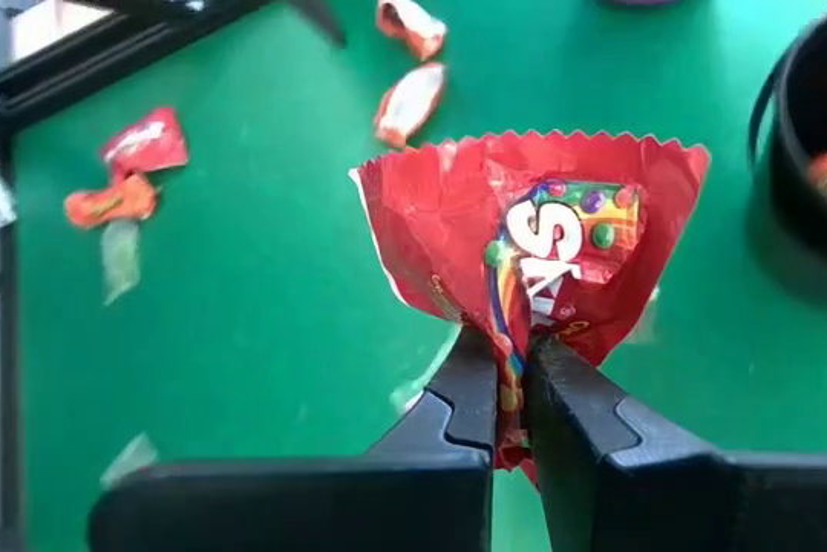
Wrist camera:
Sweeping the red candy packet at (147,147) closer to the red candy pack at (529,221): fingers go on which side of the red candy packet at (147,147), left or right, in the camera view?
Answer: Left.
If the red candy pack were shoved straight toward the red candy packet at (147,147), which way would it slide in the camera's view, right or left?
Answer: Left.
Making a collage where they overlap and the real depth order is kept, which of the red candy pack or the red candy packet at (147,147) goes in front?
Answer: The red candy pack.
With view-space z negative in front of the camera, would the red candy packet at (147,147) or the red candy pack have a z of smaller magnitude? Answer the red candy packet at (147,147) or the red candy pack.
Answer: The red candy pack.
